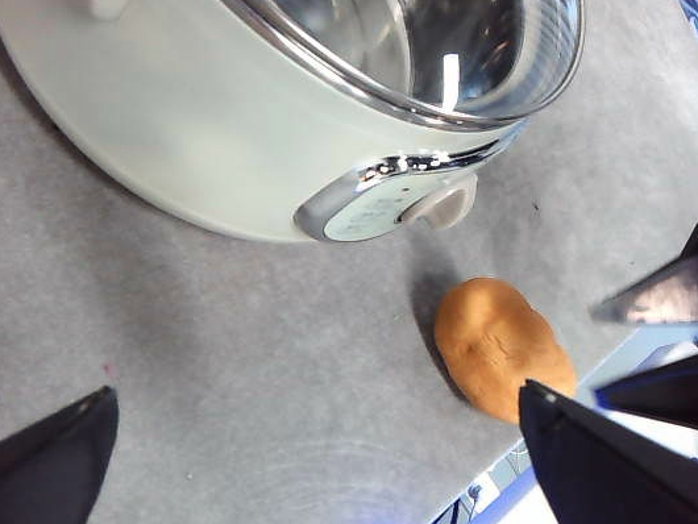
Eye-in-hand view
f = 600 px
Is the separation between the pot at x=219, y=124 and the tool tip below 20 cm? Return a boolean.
true
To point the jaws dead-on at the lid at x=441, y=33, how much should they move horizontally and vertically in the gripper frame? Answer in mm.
right 68, up 85
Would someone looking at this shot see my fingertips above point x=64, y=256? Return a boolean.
false
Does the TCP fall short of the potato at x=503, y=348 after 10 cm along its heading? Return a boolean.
true
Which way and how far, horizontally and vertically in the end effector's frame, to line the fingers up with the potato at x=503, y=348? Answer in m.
right 0.103, down 0.080
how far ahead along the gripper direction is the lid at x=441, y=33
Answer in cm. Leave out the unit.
24.8
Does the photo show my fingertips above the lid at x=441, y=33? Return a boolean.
false
